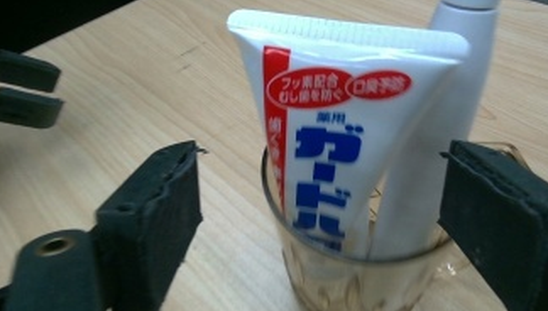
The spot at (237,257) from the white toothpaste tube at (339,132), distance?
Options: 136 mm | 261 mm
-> 136 mm
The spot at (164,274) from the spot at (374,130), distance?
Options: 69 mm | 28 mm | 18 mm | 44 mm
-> 69 mm
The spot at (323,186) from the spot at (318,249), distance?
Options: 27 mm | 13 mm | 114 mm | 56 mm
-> 27 mm
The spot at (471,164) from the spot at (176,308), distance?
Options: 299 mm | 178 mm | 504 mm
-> 178 mm
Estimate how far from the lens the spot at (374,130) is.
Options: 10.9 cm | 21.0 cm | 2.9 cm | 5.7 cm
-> 10.9 cm
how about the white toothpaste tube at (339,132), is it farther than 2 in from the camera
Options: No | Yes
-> Yes
